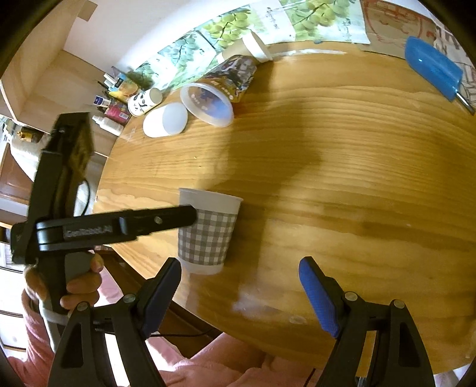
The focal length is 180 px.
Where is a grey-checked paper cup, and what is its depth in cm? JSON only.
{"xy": [204, 242], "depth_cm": 17.3}
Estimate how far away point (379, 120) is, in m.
0.15
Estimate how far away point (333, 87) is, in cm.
18.8
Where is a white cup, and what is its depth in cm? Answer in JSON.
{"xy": [139, 104], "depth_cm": 37.4}
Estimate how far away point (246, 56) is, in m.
0.22
